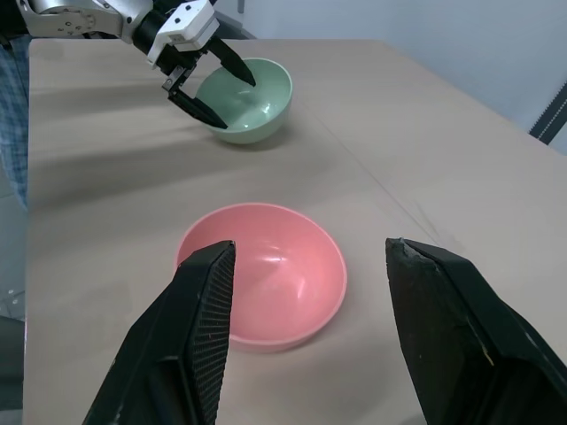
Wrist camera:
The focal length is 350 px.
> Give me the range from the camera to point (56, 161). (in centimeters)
38.9
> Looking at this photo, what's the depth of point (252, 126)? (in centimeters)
46.5
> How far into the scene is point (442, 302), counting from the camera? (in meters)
0.067
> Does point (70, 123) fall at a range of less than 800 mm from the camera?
Yes.
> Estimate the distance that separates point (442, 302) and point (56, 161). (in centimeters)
43.3
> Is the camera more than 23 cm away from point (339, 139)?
Yes.
